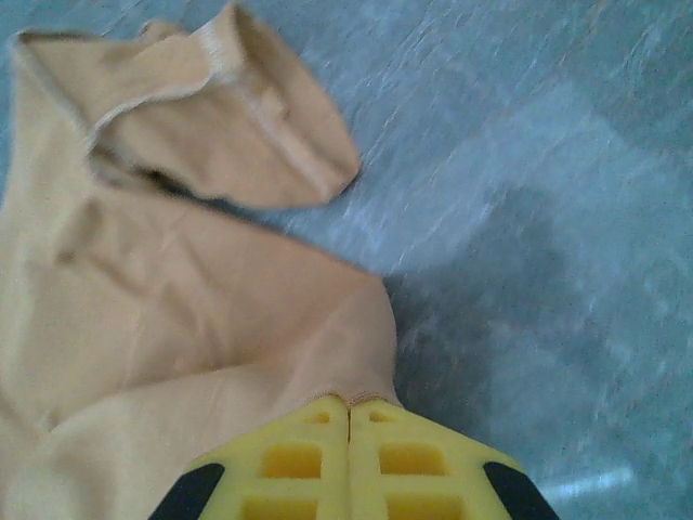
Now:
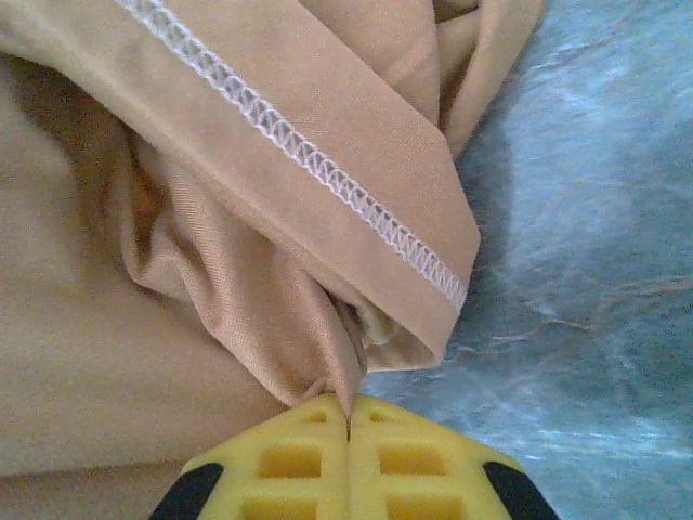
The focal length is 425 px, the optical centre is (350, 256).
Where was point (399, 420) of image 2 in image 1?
on the gripper
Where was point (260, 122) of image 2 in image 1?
out of view
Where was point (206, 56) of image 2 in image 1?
out of view
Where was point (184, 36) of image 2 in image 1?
out of view
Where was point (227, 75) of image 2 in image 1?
out of view
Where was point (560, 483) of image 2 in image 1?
out of view
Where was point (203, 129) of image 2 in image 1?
out of view
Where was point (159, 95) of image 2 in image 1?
out of view
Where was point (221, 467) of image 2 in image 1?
on the gripper
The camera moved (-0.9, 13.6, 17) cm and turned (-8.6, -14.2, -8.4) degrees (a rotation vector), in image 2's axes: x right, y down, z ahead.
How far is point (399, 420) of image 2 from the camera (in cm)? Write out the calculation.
Same point in image 1: it moves with the camera, so can't triangulate
Depth by eye ≈ 7.8 cm
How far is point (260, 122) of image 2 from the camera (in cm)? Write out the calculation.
Same point in image 1: out of view, so can't triangulate
Depth by eye ≈ 7.4 cm
